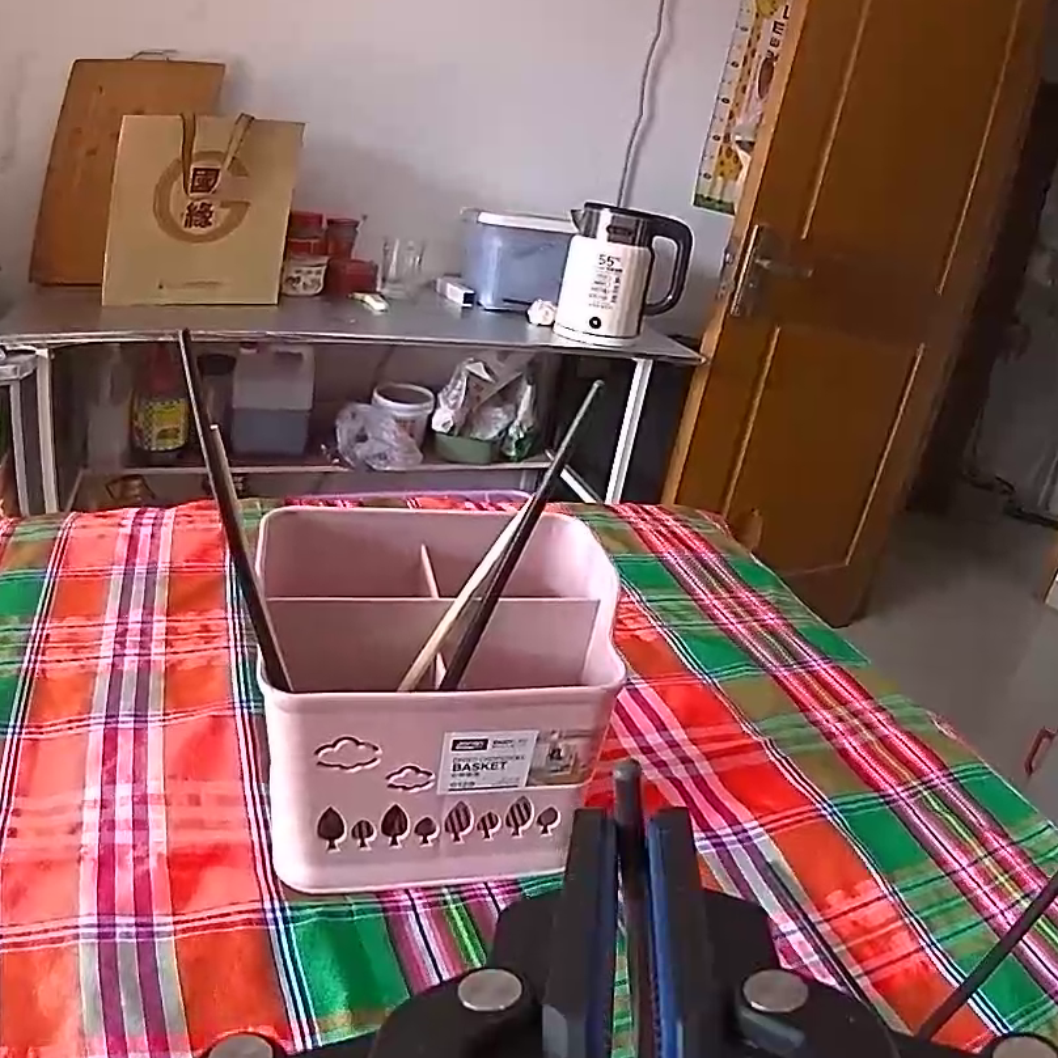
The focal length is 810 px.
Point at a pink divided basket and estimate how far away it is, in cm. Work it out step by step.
Position in the image: (388, 791)
Endpoints: (265, 701), (620, 686)
Size in pixels = √((620 − 265)² + (701 − 686)²) = 355 px
Real size ≈ 13.8 cm
Distance = focal length × real size ÷ size in pixels = 810 × 13.8 ÷ 355 = 31.5 cm
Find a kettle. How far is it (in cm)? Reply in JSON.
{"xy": [606, 276], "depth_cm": 124.5}
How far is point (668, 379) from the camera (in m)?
1.47
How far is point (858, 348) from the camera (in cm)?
164.7
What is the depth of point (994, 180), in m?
1.61
